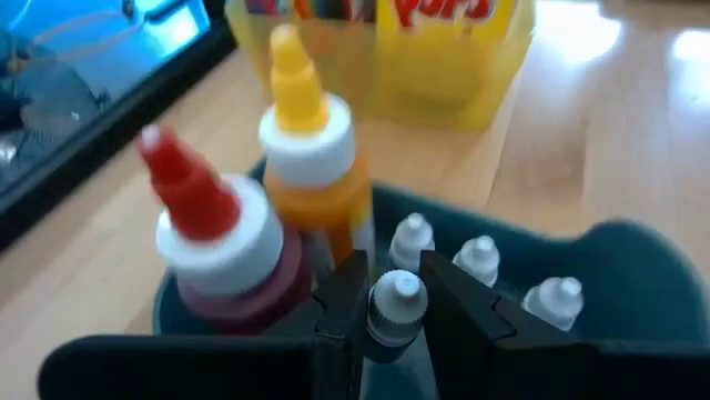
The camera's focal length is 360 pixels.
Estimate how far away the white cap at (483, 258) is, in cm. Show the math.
Actual size ~ 1.5 cm
Endpoints: (464, 244), (497, 268)
Apparent size = sqrt((497 - 464)**2 + (268 - 244)**2) = 41 px
Depth = focal length * actual size / apparent size = 360 * 1.5 / 41 = 13.2 cm
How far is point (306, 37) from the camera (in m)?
0.215
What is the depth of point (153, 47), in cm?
208.3
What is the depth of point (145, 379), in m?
0.036
